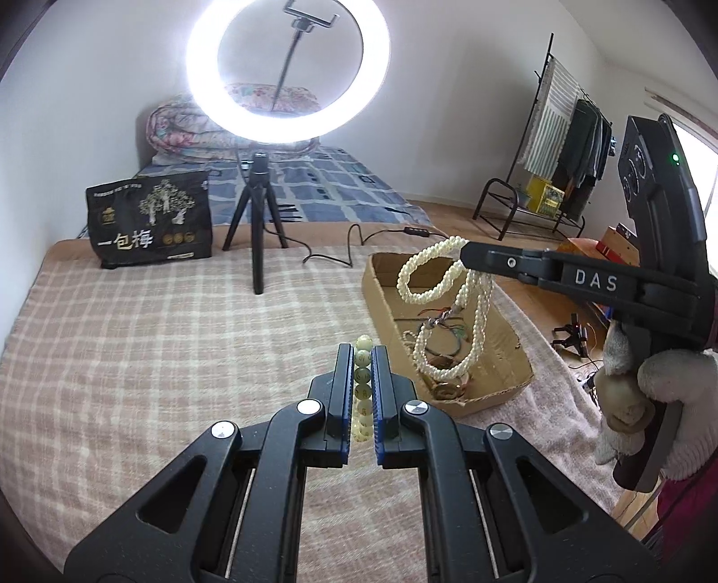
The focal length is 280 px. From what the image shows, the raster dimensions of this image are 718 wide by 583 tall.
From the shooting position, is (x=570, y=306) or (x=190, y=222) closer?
(x=190, y=222)

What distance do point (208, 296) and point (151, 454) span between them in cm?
23.8

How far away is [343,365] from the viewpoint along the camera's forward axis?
102 millimetres

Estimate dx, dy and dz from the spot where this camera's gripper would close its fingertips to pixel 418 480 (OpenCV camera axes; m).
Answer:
(0.058, 0.162, 0.090)

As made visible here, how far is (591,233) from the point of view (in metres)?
2.14

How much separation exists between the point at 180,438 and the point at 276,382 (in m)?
0.13

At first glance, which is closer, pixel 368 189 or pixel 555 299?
pixel 368 189

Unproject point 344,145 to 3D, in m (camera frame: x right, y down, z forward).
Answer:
(-0.095, -0.836, 1.536)

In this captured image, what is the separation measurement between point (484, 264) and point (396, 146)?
173.0cm

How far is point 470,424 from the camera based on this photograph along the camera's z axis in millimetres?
283

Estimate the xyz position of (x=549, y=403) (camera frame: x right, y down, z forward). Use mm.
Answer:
(289, 184, 320)

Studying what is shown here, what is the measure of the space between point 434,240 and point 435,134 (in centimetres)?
138.4

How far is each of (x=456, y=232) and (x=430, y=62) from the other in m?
1.15

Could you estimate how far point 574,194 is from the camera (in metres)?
1.81

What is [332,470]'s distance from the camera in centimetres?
21.8

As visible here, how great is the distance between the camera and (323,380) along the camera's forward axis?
0.10 meters

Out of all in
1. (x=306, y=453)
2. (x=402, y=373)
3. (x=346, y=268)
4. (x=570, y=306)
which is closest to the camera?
(x=306, y=453)

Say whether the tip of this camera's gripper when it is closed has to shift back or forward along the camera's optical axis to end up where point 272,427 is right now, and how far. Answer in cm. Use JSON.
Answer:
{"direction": "back", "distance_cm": 6.3}

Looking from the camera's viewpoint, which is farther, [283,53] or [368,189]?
[283,53]

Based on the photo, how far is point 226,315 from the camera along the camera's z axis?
34.0cm

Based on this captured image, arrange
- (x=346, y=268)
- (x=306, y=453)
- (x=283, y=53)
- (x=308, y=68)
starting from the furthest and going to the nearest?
(x=308, y=68) → (x=283, y=53) → (x=346, y=268) → (x=306, y=453)

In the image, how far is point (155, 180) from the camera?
0.32m

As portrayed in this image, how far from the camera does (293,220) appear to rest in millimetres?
628

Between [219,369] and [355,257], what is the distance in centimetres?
32.6

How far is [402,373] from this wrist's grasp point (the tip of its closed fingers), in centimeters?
17.9

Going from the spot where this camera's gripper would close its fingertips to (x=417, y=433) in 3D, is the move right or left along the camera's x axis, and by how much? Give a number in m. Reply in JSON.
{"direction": "right", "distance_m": 0.017}

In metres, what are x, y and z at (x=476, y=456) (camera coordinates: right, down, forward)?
(0.033, 0.048, 0.061)
